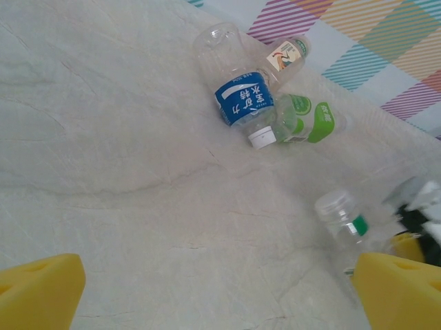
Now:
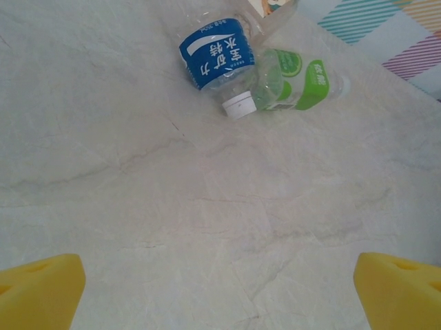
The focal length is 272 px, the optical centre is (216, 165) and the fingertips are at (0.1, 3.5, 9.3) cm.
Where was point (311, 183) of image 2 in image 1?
[324, 205]
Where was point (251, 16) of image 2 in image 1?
[269, 70]
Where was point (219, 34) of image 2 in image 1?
[246, 83]
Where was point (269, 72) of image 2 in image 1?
[285, 111]
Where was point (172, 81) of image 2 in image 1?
[208, 119]
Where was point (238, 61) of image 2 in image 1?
[262, 103]
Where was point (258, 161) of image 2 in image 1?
[278, 183]
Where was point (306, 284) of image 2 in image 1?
[325, 292]
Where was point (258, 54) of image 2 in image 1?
[276, 98]
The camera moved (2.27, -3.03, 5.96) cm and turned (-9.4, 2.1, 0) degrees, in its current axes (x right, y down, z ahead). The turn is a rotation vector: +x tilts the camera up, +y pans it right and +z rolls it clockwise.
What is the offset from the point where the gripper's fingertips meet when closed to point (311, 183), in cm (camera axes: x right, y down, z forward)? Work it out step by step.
Same point in image 1: (324, 205)
Lens distortion: small
Without the rotation = (324, 205) rotated by (9.4, -2.1, 0) degrees = (312, 160)
Disparity in y = 160 - 183 = -23 px
Pixels from centre = 160 - 165 = -5 px
Depth = (focal length · move down - pixels from centre · move ahead) / disparity = (272 · (-3.03) - (-5) · 5.96) / (-23) = (-824.16 - (-29.8)) / (-23) = -794.36 / (-23) = 34.5 cm
Right of the camera = (x - centre x) · depth / focal length = (311 - 216) · 34.5 / 272 = 12.0 cm
Down from the camera = (y - centre y) · depth / focal length = (183 - 165) · 34.5 / 272 = 2.3 cm
Offset = (right, down, depth) - fingertips = (12.0, 2.3, 34.5) - (0.1, 3.5, 9.3) = (11.9, -1.2, 25.2) cm
Between the fingers? no
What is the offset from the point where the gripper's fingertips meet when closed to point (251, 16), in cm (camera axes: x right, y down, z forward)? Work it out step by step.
Same point in image 1: (269, 70)
Lens distortion: small, but there's too little parallax to triangulate reliably
Depth by eye ≈ 28.0 cm
Right of the camera ≈ 3.6 cm
Down from the camera ≈ -15.6 cm
Offset = (right, down, depth) - fingertips = (3.6, -15.6, 28.0) - (0.1, 3.5, 9.3) = (3.5, -19.1, 18.7) cm
Between the fingers? no
